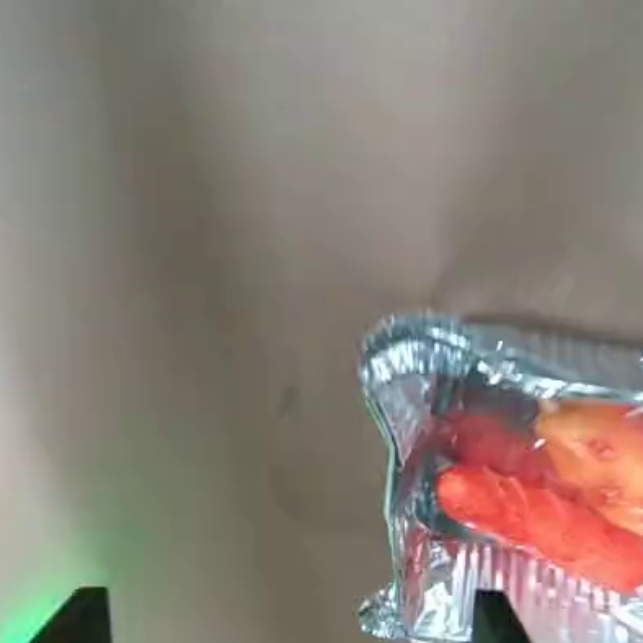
Q1. Which way is the pan at column 588, row 485 from the fingertips, left or right, and how far?
a. right 10.7 cm b. left 10.7 cm
A1. a

Q2. find the forward offset of the pan at column 588, row 485 from the fingertips along the gripper's axis
a. 5.4 cm b. 15.5 cm c. 9.2 cm
A2. c

